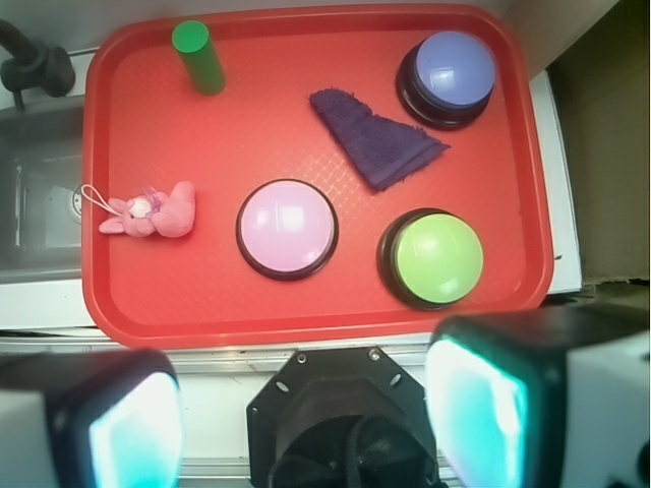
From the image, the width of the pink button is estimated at 8 centimeters.
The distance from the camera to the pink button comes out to 26 centimeters.
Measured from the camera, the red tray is 28 centimeters away.
